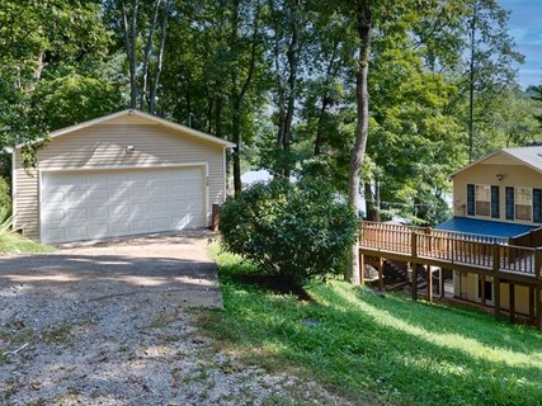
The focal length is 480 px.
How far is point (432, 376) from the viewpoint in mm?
4372

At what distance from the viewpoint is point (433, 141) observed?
19.8 meters

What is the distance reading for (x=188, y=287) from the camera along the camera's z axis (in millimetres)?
6651

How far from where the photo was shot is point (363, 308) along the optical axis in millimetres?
8175

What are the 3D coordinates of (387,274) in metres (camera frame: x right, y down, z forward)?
(4.77, 2.91, 19.37)

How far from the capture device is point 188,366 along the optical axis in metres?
4.08

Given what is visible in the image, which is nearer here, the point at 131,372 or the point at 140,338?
the point at 131,372

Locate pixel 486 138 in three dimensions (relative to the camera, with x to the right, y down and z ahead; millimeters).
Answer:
(12770, -3788, 27341)

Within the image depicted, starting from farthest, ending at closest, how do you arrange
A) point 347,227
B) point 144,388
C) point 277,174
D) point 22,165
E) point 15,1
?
point 277,174
point 22,165
point 15,1
point 347,227
point 144,388

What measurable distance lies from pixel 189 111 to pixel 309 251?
18802 millimetres

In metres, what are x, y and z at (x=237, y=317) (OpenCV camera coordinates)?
(-0.35, 1.25, 5.36)

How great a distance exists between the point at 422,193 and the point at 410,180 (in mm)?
3891

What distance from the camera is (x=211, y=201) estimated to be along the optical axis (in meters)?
14.9

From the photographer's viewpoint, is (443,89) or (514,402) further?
(443,89)

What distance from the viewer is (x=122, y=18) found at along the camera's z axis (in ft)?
67.6

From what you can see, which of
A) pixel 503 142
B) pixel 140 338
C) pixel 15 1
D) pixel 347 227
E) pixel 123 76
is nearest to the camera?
pixel 140 338

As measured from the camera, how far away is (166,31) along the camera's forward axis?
21.3 meters

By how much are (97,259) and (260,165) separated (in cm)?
994

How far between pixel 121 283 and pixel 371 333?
341 cm

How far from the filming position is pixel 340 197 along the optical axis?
25.8 ft

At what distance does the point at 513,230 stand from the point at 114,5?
18.0 m

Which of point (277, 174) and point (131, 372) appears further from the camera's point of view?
point (277, 174)

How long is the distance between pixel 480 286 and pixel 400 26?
381 inches
